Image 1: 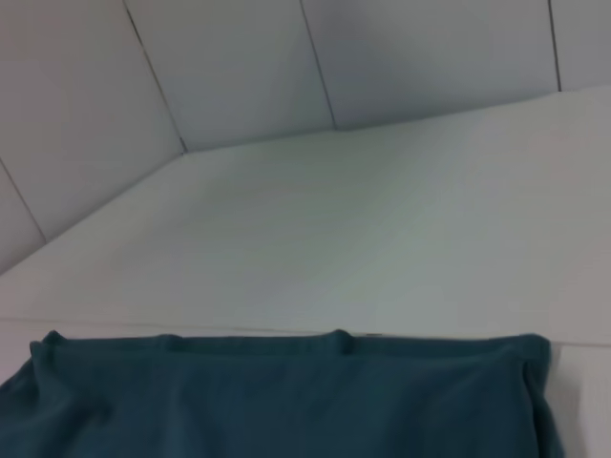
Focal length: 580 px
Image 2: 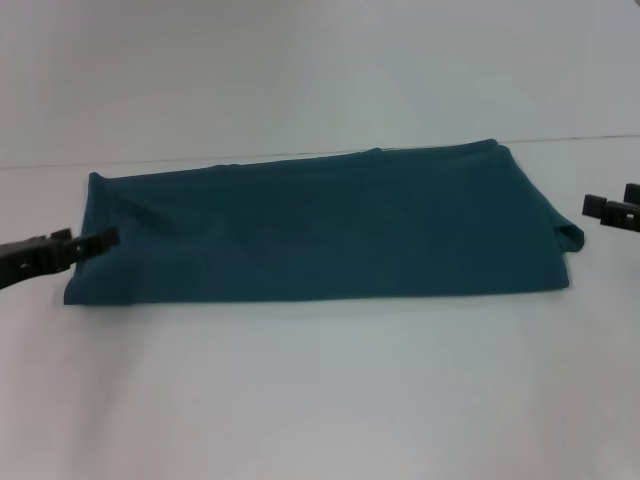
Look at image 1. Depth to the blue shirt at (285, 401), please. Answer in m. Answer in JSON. {"answer_m": 0.448}
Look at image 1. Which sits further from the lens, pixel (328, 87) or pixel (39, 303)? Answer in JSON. {"answer": "pixel (328, 87)"}
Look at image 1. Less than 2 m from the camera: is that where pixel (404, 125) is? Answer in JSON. {"answer": true}
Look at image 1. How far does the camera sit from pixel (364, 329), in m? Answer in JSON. {"answer_m": 0.503}
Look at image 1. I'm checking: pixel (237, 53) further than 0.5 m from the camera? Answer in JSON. {"answer": true}
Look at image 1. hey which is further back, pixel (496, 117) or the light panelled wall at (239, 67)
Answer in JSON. {"answer": "light panelled wall at (239, 67)"}
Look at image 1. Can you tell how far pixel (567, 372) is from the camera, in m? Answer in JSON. {"answer_m": 0.389}
